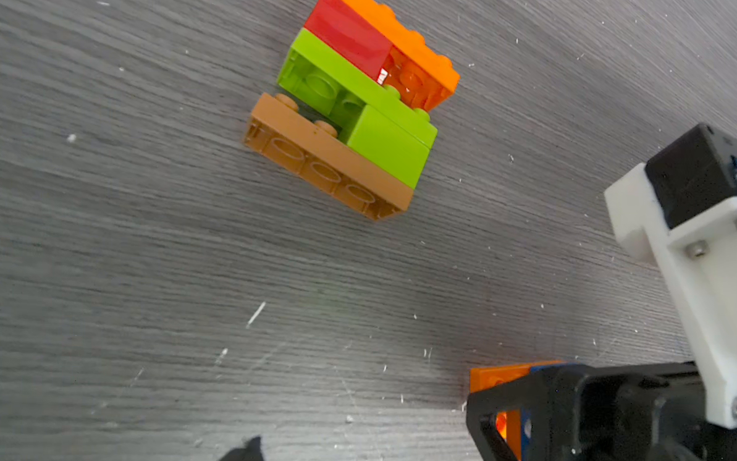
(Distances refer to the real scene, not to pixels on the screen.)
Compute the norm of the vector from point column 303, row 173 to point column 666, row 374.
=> Approx. 0.153 m.
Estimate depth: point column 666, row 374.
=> Approx. 0.116 m.
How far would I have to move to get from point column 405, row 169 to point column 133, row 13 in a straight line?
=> Approx. 0.112 m.
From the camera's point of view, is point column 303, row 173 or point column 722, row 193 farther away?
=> Point column 303, row 173.
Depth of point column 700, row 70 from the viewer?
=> Approx. 0.338 m.
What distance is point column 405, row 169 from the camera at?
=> Approx. 0.170 m.
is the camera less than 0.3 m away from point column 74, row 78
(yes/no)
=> Yes.
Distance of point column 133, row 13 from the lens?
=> Approx. 0.171 m.
